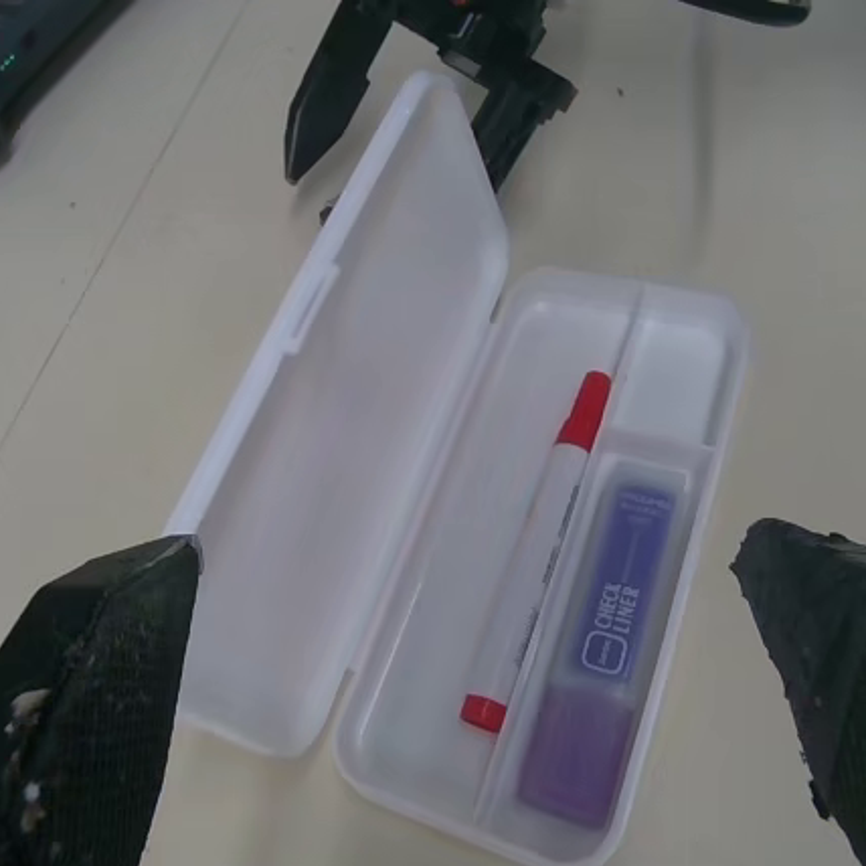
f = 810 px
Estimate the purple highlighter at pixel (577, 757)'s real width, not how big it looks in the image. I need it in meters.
0.026 meters
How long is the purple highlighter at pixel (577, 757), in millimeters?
111 millimeters
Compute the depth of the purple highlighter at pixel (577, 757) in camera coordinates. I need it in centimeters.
24.2 centimeters
